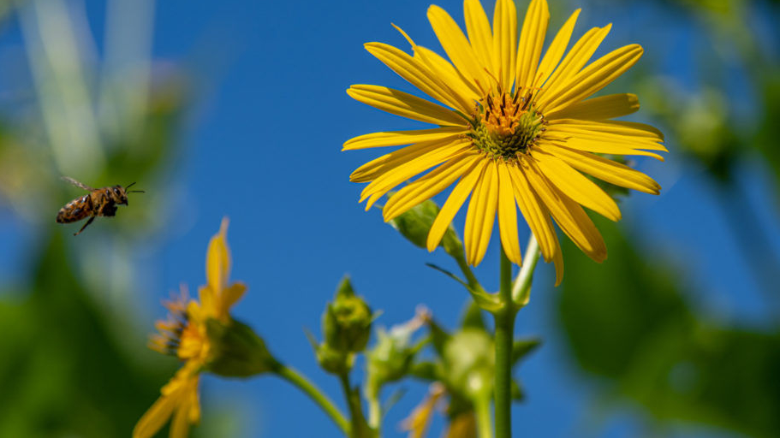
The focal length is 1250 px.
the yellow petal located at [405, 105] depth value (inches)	10
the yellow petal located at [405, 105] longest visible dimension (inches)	1
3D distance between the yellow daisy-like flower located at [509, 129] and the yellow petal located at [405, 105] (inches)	1
